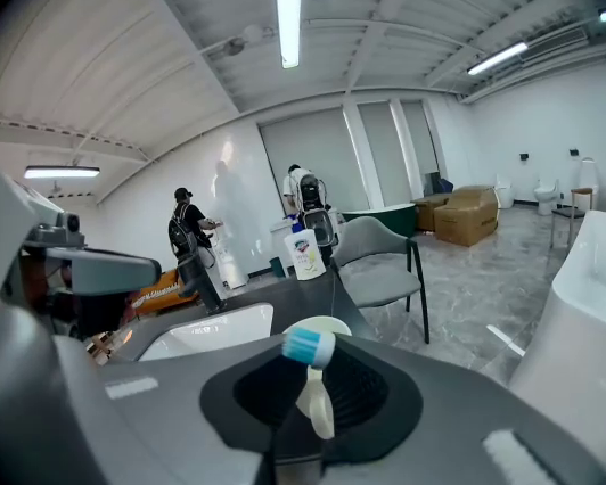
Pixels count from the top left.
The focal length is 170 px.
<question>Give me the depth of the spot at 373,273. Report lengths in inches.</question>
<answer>Its depth is about 40.4 inches.</answer>
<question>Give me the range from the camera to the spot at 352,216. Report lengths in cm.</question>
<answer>Depth: 244.0 centimeters.</answer>
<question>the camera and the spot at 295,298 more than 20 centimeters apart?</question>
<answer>yes</answer>
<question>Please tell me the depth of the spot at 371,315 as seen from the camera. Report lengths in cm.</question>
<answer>I'd estimate 125.6 centimeters.</answer>
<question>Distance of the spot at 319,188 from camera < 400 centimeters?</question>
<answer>yes</answer>
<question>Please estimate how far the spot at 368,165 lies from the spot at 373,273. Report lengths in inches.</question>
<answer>Estimated: 94.9 inches.</answer>
